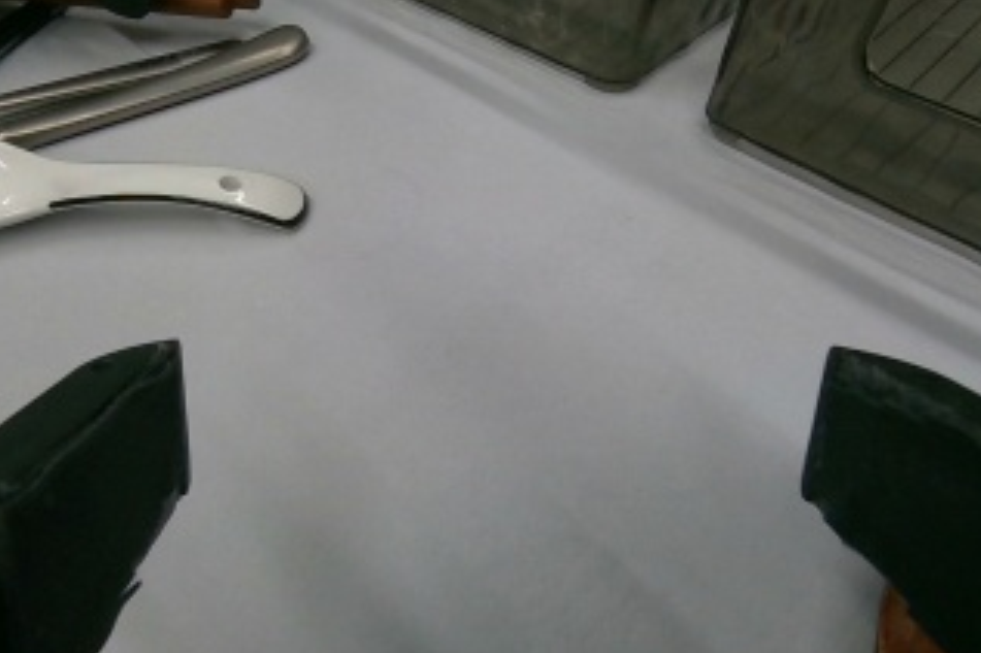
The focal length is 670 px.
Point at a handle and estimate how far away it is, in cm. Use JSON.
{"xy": [255, 196], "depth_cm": 18.2}
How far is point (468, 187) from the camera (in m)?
0.192
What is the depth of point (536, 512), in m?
0.132
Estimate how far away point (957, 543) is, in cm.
7.1
